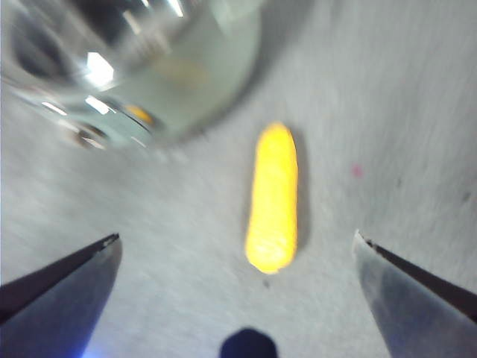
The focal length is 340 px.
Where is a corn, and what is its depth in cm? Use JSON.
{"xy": [273, 182], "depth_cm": 29.8}
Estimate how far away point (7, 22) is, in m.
0.30
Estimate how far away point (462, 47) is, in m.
0.31
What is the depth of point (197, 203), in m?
0.34
